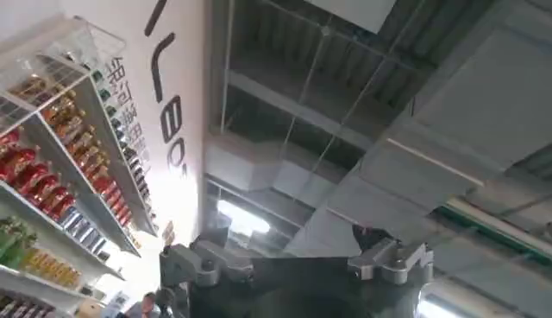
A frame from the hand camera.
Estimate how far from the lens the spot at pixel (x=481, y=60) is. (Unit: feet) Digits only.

6

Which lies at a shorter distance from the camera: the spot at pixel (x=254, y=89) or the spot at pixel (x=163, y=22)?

spot at pixel (x=163, y=22)

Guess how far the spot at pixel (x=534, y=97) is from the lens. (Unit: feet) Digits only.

6

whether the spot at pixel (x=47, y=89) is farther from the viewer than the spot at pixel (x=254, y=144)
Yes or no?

no

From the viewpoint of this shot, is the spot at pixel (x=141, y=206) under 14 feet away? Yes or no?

yes

